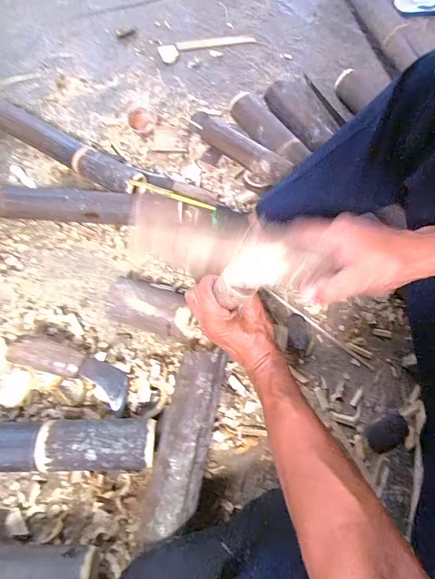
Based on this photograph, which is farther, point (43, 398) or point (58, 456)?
point (43, 398)

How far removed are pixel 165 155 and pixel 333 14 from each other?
77.0cm

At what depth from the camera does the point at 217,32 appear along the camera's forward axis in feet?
2.874

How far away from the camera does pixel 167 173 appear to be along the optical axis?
0.703m

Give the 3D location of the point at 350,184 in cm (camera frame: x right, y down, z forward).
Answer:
(18.7, -14.9, 44.6)

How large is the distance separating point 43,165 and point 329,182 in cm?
59.8

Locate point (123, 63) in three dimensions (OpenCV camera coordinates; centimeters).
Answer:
(-24.6, -59.2, 80.3)

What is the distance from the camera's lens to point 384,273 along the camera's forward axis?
1.026ft

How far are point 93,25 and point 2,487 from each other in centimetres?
106.7

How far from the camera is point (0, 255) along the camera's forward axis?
0.606m

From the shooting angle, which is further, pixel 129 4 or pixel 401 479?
pixel 129 4

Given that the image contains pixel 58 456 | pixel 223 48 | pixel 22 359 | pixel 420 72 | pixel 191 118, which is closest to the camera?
pixel 420 72

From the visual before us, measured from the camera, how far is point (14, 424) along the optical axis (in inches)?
19.11

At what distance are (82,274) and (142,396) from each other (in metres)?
0.252

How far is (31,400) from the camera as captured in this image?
534mm

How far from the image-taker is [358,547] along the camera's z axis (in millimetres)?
262

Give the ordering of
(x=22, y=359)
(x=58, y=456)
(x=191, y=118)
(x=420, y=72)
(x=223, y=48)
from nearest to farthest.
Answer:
(x=420, y=72)
(x=58, y=456)
(x=22, y=359)
(x=191, y=118)
(x=223, y=48)

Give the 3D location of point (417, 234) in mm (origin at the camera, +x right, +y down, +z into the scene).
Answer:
(197, -55, 316)

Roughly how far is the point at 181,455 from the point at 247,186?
53.0cm

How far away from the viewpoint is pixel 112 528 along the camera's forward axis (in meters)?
0.489

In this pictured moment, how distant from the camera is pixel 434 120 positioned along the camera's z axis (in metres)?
0.365

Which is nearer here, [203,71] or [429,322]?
[429,322]

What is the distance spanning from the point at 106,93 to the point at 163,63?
182mm
